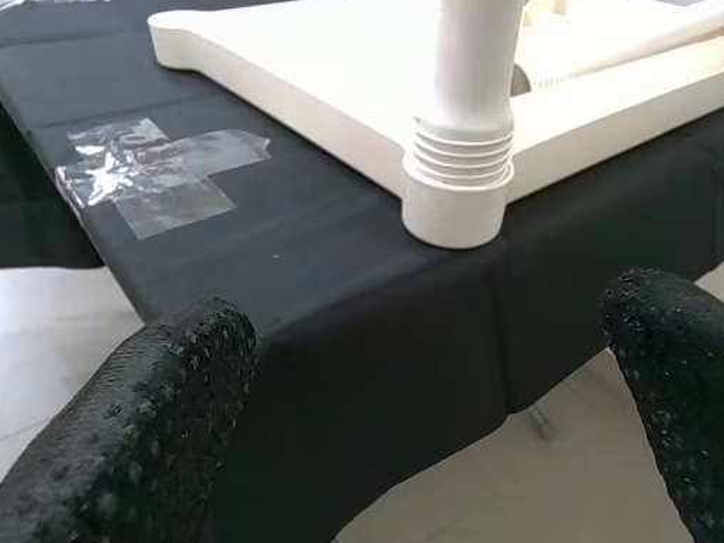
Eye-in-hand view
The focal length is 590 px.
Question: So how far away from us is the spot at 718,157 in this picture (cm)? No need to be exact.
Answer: I'd say 39 cm.

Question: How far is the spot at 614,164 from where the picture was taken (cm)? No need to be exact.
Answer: 36 cm from the camera.

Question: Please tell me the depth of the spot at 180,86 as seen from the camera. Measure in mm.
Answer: Its depth is about 456 mm.

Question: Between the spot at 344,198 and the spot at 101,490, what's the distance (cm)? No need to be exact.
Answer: Around 27 cm.

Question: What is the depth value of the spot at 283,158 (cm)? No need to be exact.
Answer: Roughly 36 cm from the viewpoint.

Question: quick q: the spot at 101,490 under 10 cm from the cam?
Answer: Yep.

